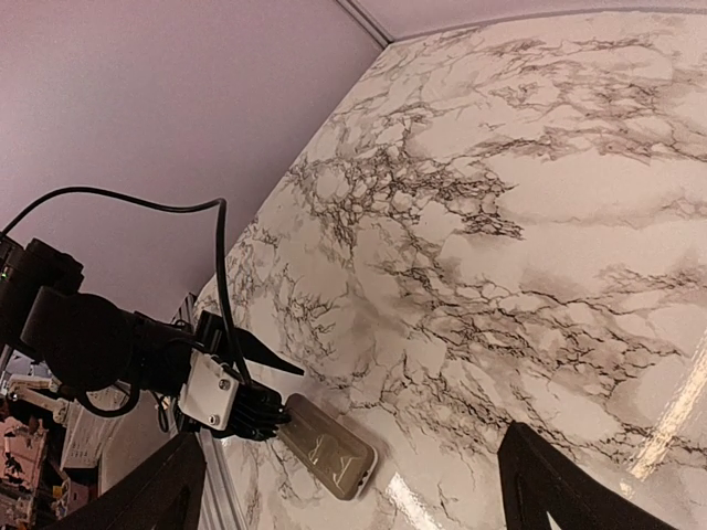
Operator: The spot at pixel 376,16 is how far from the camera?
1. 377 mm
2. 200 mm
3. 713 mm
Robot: 3. 713 mm
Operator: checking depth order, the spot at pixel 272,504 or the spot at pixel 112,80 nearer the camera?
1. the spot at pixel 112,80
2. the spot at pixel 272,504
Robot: 2. the spot at pixel 272,504
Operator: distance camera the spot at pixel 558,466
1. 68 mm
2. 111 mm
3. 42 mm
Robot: 1. 68 mm
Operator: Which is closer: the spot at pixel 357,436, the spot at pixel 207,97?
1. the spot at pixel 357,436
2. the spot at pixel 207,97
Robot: 1. the spot at pixel 357,436
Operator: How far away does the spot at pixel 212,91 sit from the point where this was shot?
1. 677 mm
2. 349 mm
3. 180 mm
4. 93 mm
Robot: 1. 677 mm
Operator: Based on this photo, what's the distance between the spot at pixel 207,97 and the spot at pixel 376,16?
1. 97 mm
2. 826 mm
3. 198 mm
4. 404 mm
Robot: 4. 404 mm
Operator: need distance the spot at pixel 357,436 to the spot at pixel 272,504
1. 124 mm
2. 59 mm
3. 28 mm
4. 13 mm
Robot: 1. 124 mm
